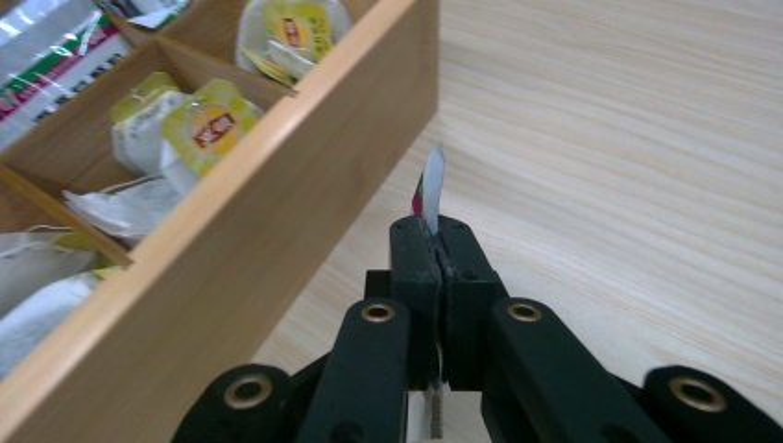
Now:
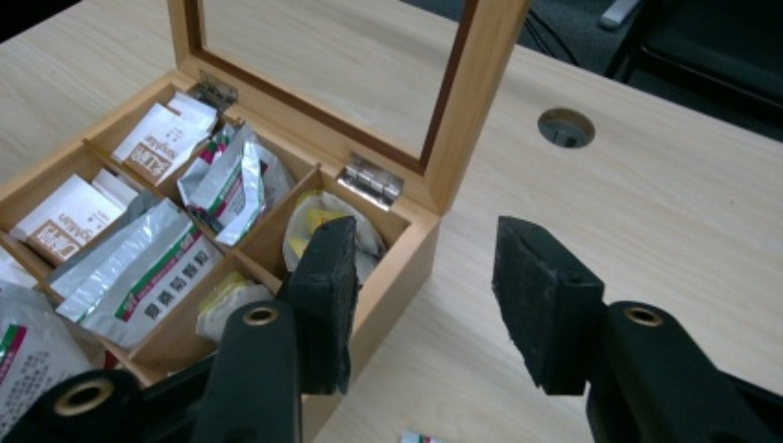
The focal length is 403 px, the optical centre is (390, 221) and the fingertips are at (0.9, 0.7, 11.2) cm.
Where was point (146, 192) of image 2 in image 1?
out of view
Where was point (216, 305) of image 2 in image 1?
[138, 113]
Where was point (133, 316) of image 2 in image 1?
[12, 116]
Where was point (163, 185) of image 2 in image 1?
out of view
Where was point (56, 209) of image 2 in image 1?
out of view
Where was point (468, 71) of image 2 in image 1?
out of view
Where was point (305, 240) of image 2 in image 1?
[267, 55]
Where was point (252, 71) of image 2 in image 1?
out of view
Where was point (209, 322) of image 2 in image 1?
[131, 138]
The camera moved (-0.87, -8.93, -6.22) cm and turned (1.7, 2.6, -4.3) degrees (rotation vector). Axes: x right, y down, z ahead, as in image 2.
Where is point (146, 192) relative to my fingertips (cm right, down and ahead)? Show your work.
Same point in image 1: out of view, so can't triangulate
Depth ≈ 22.9 cm
Right of the camera = (x - centre x) * depth / focal length = (146 - 390) * 22.9 / 403 = -13.9 cm
Down from the camera = (y - centre y) * depth / focal length = (192 - 221) * 22.9 / 403 = -1.6 cm
Offset = (right, down, depth) - fingertips = (-13.9, -1.6, 22.9) - (0.9, 0.7, 11.2) = (-14.8, -2.3, 11.7) cm
Between the fingers? no
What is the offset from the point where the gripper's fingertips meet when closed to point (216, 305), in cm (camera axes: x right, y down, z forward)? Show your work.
Same point in image 1: (138, 113)
Lens distortion: small
Corrected for the turn = (138, 113) rotated by (-1.7, -2.6, 4.3) degrees = (123, 103)
Disparity in y = 103 - 305 = -202 px
Pixels from centre = 103 - 221 = -118 px
Depth = (focal length * move down - pixels from centre * move ahead) / disparity = (403 * (-8.93) - (-118) * (-6.22)) / (-202) = (-3598.79 - 733.96) / (-202) = -4332.75 / (-202) = 21.4 cm
Right of the camera = (x - centre x) * depth / focal length = (216 - 390) * 21.4 / 403 = -9.2 cm
Down from the camera = (y - centre y) * depth / focal length = (305 - 221) * 21.4 / 403 = 4.5 cm
Offset = (right, down, depth) - fingertips = (-9.2, 4.5, 21.4) - (0.9, 0.7, 11.2) = (-10.1, 3.8, 10.2) cm
Between the fingers? no
